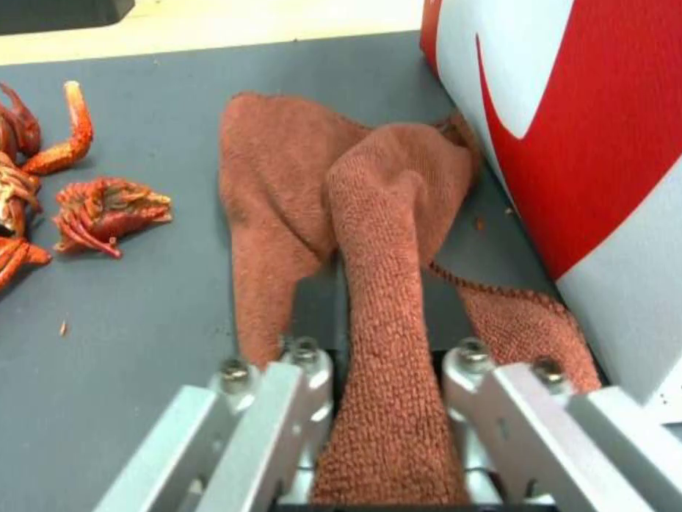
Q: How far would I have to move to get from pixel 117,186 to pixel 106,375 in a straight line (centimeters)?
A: 7.3
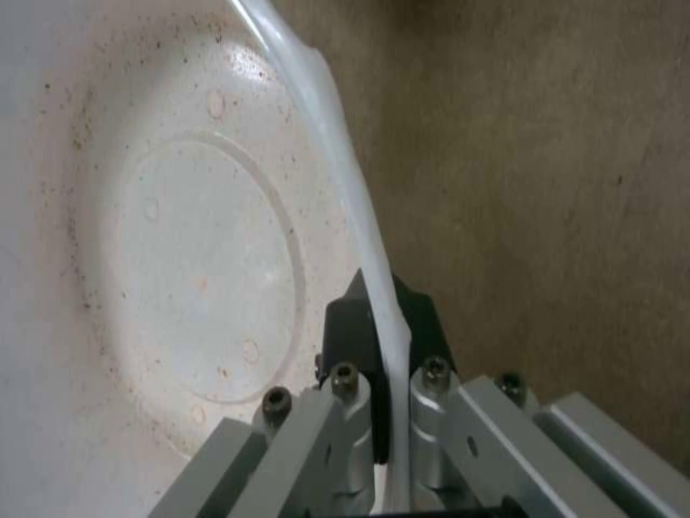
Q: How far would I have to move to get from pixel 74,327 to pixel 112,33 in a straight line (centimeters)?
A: 12.4
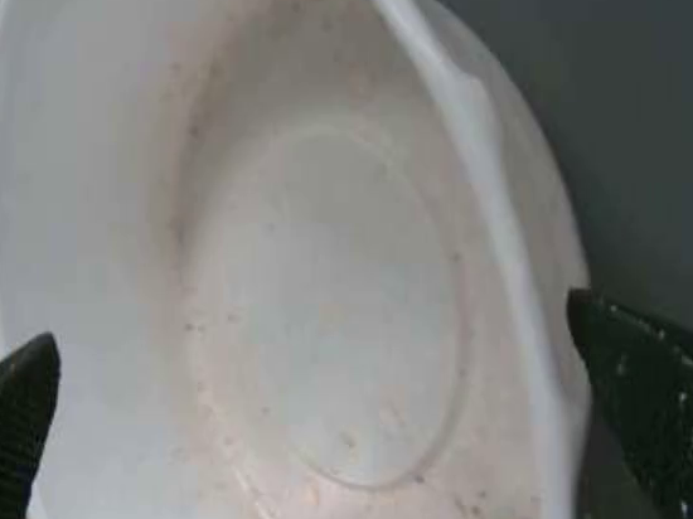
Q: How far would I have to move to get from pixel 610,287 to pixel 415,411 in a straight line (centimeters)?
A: 7.5
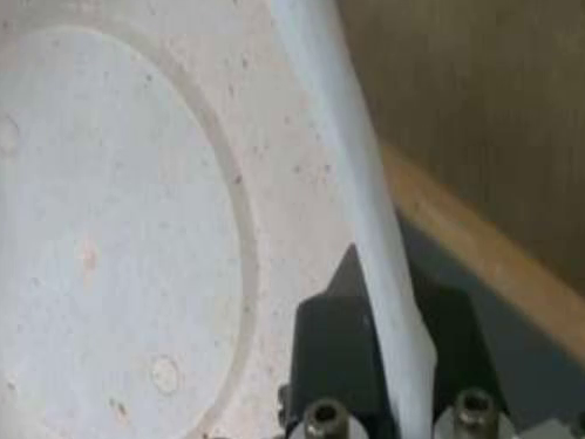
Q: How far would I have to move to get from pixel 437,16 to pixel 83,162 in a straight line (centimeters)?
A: 92.5
